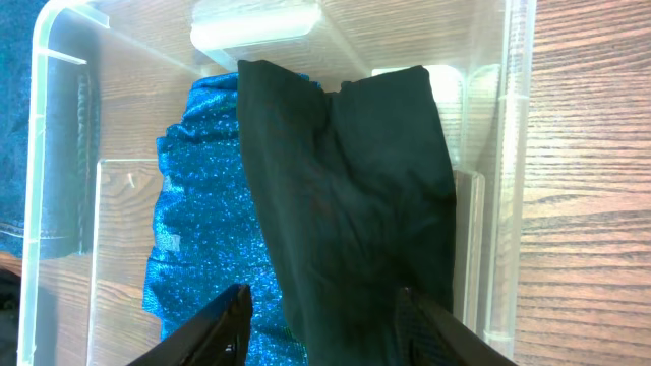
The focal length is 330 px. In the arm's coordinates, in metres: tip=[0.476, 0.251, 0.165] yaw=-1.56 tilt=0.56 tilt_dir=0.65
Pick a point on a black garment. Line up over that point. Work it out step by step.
Black garment: pixel (347, 159)
Going straight down, the gripper lands at: (387, 243)
Error right in the picture: about -0.025 m
Error up in the picture: about 0.051 m
Picture right, in the arm's axes = (cos(yaw), sin(yaw)) = (cos(-1.56), sin(-1.56)) = (0.011, -1.000)
Picture up, in the arm's axes = (-sin(yaw), cos(yaw)) = (1.000, 0.011)
Move = error right * picture right + error up * picture up = -0.025 * (0.011, -1.000) + 0.051 * (1.000, 0.011) = (0.051, 0.026) m
Target = tip + move = (0.476, 0.251) + (0.051, 0.026) = (0.527, 0.277) m
Distance to move = sqrt(0.051^2 + 0.026^2) = 0.057 m
Lined up before moving (within 0.02 m)? 0.057 >= 0.02, so no
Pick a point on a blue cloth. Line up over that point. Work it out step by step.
Blue cloth: pixel (209, 252)
Going straight down, the gripper lands at: (387, 243)
Error right in the picture: about -0.122 m
Error up in the picture: about -0.013 m
Picture right, in the arm's axes = (cos(yaw), sin(yaw)) = (cos(-1.56), sin(-1.56)) = (0.011, -1.000)
Picture up, in the arm's axes = (-sin(yaw), cos(yaw)) = (1.000, 0.011)
Move = error right * picture right + error up * picture up = -0.122 * (0.011, -1.000) + (-0.013) * (1.000, 0.011) = (-0.014, 0.122) m
Target = tip + move = (0.476, 0.251) + (-0.014, 0.122) = (0.462, 0.373) m
Distance to move = sqrt((-0.014)^2 + 0.122^2) = 0.123 m
Lined up before moving (within 0.02 m)? 0.123 >= 0.02, so no
